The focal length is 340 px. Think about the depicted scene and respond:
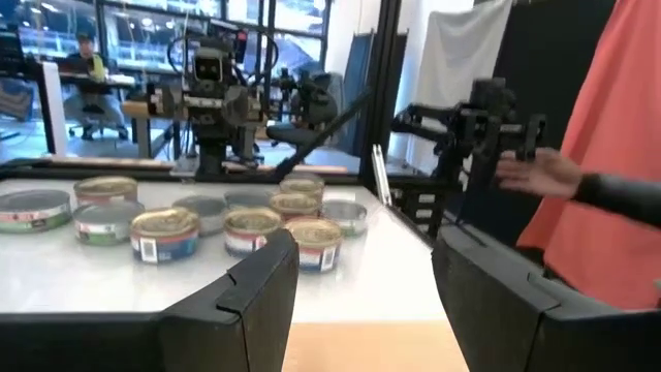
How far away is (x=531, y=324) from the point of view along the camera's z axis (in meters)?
0.060

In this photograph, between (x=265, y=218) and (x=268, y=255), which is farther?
(x=265, y=218)

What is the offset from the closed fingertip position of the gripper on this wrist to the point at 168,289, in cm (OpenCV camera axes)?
(-17.3, 8.0, 21.9)

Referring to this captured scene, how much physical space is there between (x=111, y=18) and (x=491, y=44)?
344.9 centimetres

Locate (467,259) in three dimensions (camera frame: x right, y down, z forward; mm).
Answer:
(33, 17, 82)

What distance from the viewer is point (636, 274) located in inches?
42.38

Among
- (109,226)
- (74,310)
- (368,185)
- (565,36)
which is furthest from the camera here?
(565,36)

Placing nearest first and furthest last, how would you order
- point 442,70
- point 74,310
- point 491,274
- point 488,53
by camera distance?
point 491,274, point 74,310, point 488,53, point 442,70

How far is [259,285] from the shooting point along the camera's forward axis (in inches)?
2.68

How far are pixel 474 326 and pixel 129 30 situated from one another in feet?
13.375

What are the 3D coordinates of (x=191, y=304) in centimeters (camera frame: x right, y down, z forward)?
(-2.6, 2.1, 6.1)

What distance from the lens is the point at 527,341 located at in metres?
0.062

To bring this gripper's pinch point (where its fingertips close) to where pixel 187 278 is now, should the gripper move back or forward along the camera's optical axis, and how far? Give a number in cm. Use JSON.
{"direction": "forward", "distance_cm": 24.5}

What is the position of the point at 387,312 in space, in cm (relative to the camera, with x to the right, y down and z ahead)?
(5.5, 12.6, 34.0)

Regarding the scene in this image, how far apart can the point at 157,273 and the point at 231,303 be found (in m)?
0.345

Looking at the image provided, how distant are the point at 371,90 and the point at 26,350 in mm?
789

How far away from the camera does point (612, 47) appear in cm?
117.0

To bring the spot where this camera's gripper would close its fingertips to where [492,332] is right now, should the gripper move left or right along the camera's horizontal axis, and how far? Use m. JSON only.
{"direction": "right", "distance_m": 0.024}

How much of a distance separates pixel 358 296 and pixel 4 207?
0.468 metres

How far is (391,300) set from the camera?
1.180ft

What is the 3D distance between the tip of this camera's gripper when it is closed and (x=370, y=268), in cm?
31.9

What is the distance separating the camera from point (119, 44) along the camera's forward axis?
324.3 cm

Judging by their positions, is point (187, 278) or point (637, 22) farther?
point (637, 22)

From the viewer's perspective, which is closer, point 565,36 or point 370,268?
point 370,268

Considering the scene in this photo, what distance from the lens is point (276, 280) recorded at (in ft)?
0.249

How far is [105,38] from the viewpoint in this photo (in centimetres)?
321.0

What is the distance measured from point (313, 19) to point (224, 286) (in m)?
3.684
